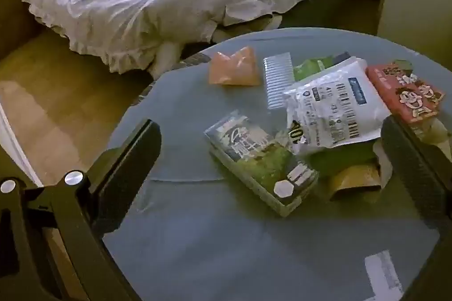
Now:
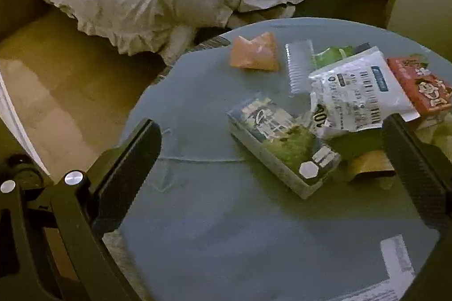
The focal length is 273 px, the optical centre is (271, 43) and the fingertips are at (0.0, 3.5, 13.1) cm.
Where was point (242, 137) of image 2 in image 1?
[220, 156]
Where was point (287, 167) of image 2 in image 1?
[262, 186]
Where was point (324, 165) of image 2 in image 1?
[300, 183]
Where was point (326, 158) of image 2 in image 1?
[302, 176]
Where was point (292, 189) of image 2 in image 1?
[271, 207]
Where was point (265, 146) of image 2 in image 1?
[240, 166]
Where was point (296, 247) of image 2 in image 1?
[277, 266]
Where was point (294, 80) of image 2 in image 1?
[272, 95]
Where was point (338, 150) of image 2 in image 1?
[315, 167]
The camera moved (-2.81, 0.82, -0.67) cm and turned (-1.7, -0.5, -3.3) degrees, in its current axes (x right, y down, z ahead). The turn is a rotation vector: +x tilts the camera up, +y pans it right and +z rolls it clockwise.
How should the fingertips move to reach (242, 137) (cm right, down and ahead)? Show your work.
Same point in image 1: (220, 156)
Lens distortion: too large to triangulate
Estimated depth ≈ 28.4 cm
Right of the camera ≈ -3.2 cm
Down from the camera ≈ 10.3 cm
From the fingertips = (right, down, depth) - fingertips = (-3.2, 10.3, 28.4) - (0.0, 3.5, 13.1) = (-3.2, 6.8, 15.3) cm
Is that point where the fingertips would close? no
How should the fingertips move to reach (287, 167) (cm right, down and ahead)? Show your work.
Same point in image 1: (262, 186)
Lens distortion: too large to triangulate
Estimated depth ≈ 23.4 cm
Right of the camera ≈ 1.4 cm
Down from the camera ≈ 11.5 cm
From the fingertips = (right, down, depth) - fingertips = (1.4, 11.5, 23.4) - (0.0, 3.5, 13.1) = (1.4, 8.0, 10.3) cm
Is that point where the fingertips would close? no
